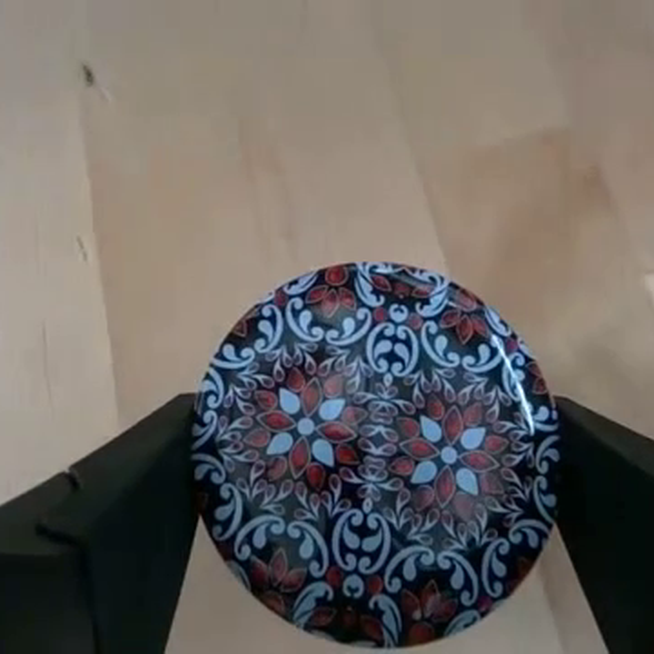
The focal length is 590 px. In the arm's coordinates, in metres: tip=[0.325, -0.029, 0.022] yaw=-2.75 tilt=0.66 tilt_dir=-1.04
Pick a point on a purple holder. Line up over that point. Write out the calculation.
Purple holder: pixel (373, 451)
Where the gripper would land: (378, 426)
Gap right in the image ≈ 0.000 m
Gap up in the image ≈ -0.006 m
Image right, in the arm's axes = (cos(yaw), sin(yaw)) = (cos(-2.75), sin(-2.75)) = (-0.924, -0.382)
Image up, in the arm's axes = (-sin(yaw), cos(yaw)) = (0.382, -0.924)
Move = gap right × image right + gap up × image up = 0.000 × (-0.924, -0.382) + (-0.006) × (0.382, -0.924) = (-0.002, 0.006) m
Target = tip + move = (0.325, -0.029) + (-0.002, 0.006) = (0.323, -0.023) m
Length of the move = √((-0.002)² + 0.006²) = 0.006 m
Lined up already (within 0.02 m)? 0.006 < 0.02, so yes
